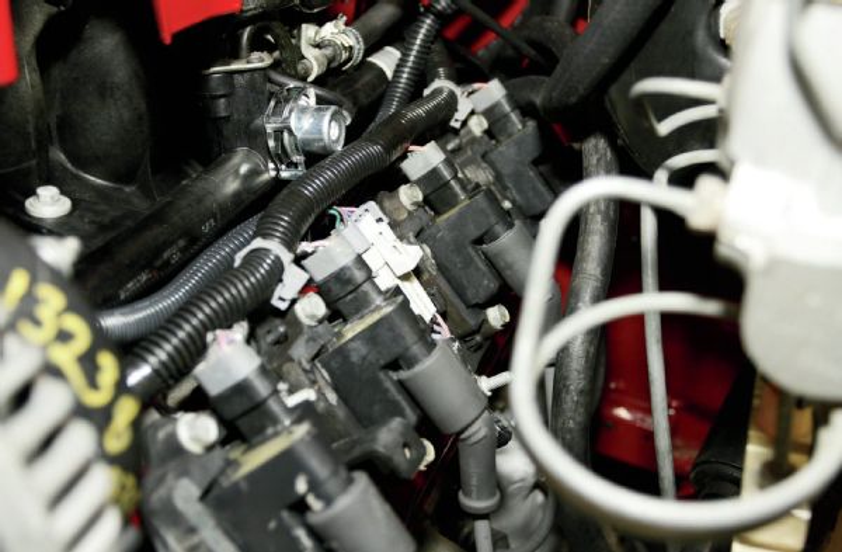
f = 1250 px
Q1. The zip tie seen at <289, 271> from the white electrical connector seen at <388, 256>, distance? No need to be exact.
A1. 78 millimetres or so.

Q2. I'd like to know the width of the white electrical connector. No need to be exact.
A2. About 25 millimetres, judging by the image.

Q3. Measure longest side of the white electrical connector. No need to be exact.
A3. Looks like 74 millimetres.

